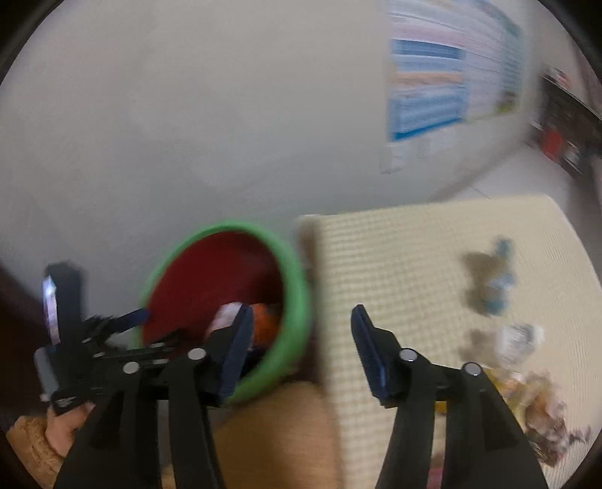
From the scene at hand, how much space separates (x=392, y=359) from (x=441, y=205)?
12.71 inches

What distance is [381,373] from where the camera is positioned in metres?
0.067

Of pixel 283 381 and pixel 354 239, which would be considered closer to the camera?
pixel 283 381

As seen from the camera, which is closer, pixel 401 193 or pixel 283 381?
pixel 283 381

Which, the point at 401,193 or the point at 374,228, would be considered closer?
the point at 374,228

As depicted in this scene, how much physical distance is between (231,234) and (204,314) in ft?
0.615

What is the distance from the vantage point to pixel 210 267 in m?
0.366

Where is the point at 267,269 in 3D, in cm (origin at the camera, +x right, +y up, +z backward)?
(-5.3, -2.4, -35.4)

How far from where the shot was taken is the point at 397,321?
230 millimetres

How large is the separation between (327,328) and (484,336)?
19.0 cm

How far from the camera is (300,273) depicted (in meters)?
0.267

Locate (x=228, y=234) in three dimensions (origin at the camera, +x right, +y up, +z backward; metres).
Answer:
(-0.105, 0.029, -0.322)

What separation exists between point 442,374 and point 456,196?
1131 millimetres

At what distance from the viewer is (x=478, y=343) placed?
0.622ft

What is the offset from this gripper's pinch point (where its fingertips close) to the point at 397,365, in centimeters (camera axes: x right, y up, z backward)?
(3.2, -0.2, 6.1)

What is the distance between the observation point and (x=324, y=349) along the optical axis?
0.229m

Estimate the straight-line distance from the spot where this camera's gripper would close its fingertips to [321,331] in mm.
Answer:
127

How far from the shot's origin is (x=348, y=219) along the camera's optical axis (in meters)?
0.325

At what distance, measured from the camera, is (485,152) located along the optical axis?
0.827m

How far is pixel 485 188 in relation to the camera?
2.964 feet

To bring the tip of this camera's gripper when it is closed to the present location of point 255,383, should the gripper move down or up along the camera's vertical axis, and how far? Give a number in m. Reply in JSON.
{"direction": "down", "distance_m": 0.088}

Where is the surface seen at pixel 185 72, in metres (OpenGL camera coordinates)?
(-0.178, 0.279, -0.236)

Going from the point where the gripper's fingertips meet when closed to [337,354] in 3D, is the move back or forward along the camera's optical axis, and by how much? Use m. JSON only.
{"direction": "forward", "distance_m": 0.091}

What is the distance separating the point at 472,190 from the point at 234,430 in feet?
4.240

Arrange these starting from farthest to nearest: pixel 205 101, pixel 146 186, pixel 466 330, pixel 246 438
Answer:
pixel 146 186 → pixel 205 101 → pixel 466 330 → pixel 246 438

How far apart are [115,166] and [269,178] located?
310 mm

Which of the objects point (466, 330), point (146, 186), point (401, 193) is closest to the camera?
point (466, 330)
